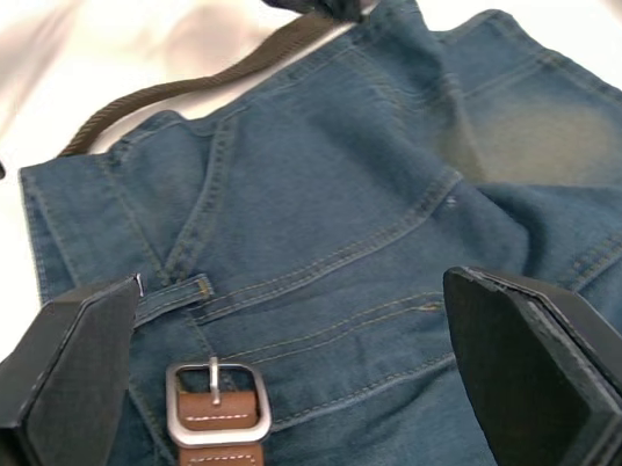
**Question:** Width of the buckle seen at column 186, row 437 greater than 20 mm? Answer yes or no.
**Answer:** Yes.

**Question:** How much distance separates the camera from the buckle seen at column 186, row 437 in mm?
**Answer:** 149

